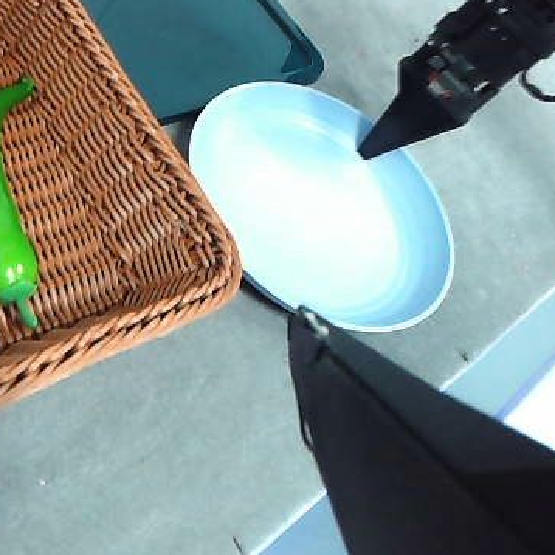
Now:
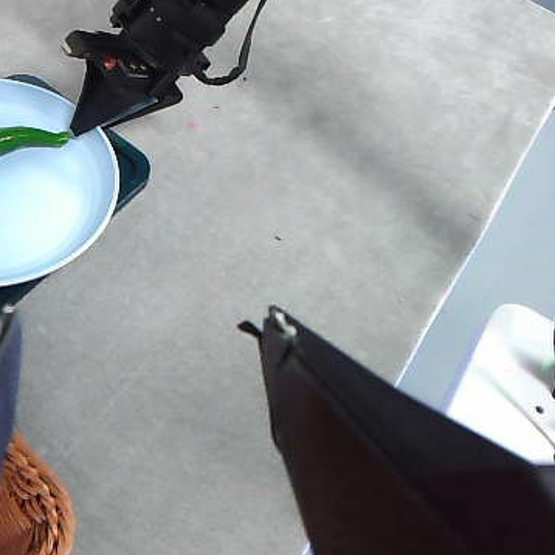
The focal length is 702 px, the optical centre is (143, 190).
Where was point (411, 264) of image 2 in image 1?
[538, 240]
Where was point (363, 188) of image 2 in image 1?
[505, 164]
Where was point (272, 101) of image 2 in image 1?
hidden
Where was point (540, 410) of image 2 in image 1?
out of view
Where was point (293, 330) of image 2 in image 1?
on the gripper
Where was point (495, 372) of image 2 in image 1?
out of view
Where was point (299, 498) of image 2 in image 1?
on the gripper
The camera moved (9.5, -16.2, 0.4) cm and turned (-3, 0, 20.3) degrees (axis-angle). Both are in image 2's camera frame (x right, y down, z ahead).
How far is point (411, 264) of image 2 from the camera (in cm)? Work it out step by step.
Match in image 1: (538, 240)
Lens distortion: small
With the camera's turn undone = (538, 240) rotated by (3, 0, -20.3) degrees = (525, 64)
Shift in y = 64 - 264 = -200 px
Pixels from centre = 64 - 190 = -126 px
Depth = (focal length * move down - pixels from centre * move ahead) / shift = (702 * (-16.2) - (-126) * 0.4) / (-200) = (-11372.4 - (-50.4)) / (-200) = -11322 / (-200) = 56.6 cm
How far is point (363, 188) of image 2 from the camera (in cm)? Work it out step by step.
Match in image 1: (505, 164)
Lens distortion: small
With the camera's turn undone = (505, 164) rotated by (3, 0, -20.3) degrees = (470, 3)
Shift in y = 3 - 188 = -185 px
Pixels from centre = 3 - 190 = -187 px
Depth = (focal length * move down - pixels from centre * move ahead) / shift = (702 * (-16.2) - (-187) * 0.4) / (-185) = (-11372.4 - (-74.8)) / (-185) = -11297.6 / (-185) = 61.1 cm
